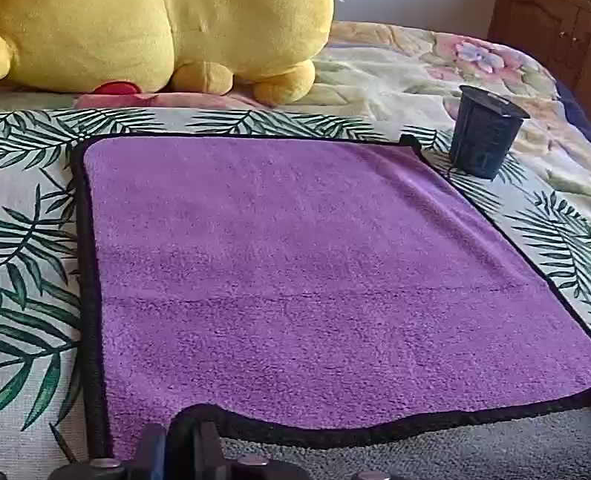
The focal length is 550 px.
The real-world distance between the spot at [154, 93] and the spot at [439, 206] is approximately 29.6 cm.
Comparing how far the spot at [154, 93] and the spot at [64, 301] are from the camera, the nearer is the spot at [64, 301].
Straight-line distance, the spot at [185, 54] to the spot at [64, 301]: 36.4 cm.
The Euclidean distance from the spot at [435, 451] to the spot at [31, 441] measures 14.3 cm.
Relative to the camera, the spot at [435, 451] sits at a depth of 18.6 cm.
